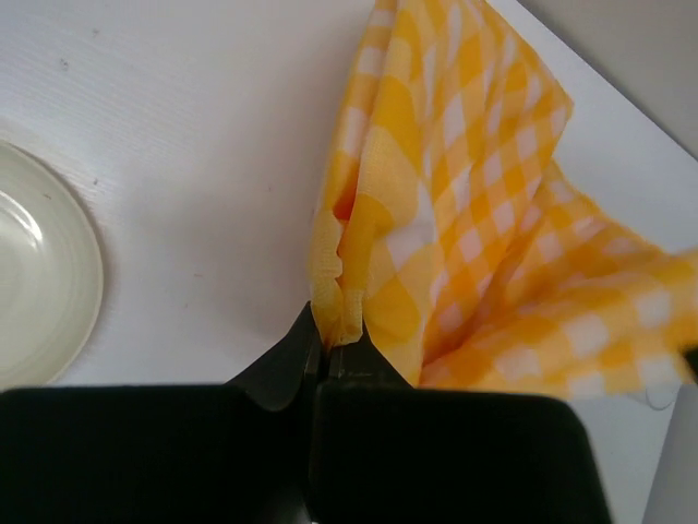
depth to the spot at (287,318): 38 centimetres
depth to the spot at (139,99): 32 centimetres
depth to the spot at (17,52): 29 centimetres
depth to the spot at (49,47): 29 centimetres
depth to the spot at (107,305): 32 centimetres
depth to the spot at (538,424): 3 centimetres
